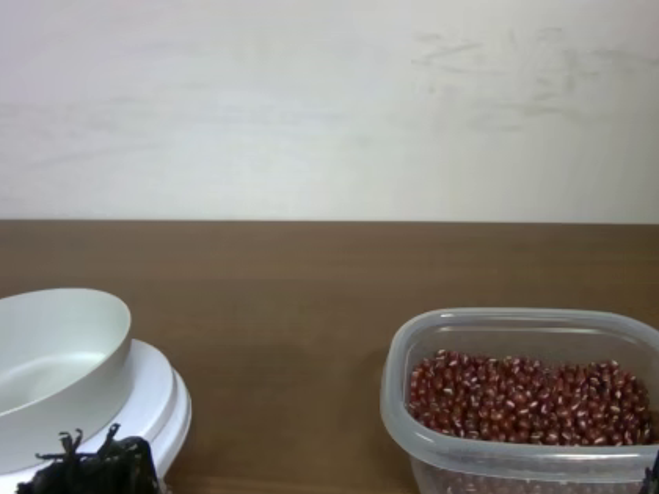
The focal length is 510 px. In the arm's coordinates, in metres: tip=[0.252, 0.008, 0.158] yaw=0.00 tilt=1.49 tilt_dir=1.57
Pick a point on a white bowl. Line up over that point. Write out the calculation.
White bowl: at (19, 370)
Spot straight below the gripper: below the picture
Offset right in the picture ≈ -0.245 m
Offset up in the picture ≈ 0.180 m
Picture right, in the arm's axes = (cos(yaw), sin(yaw)) = (cos(0.00), sin(0.00)) = (1.000, 0.000)
Picture up, in the arm's axes = (-sin(yaw), cos(yaw)) = (0.000, 1.000)
Move = offset right · picture right + offset up · picture up = -0.245 · (1.000, 0.000) + 0.180 · (0.000, 1.000) = (-0.245, 0.180) m
New position = tip + move = (0.252, 0.008) + (-0.245, 0.180) = (0.007, 0.188) m
Length of the move = √((-0.245)² + 0.180²) = 0.304 m
Lined up before moving (within 0.02 m)? 0.304 ≥ 0.02, so no
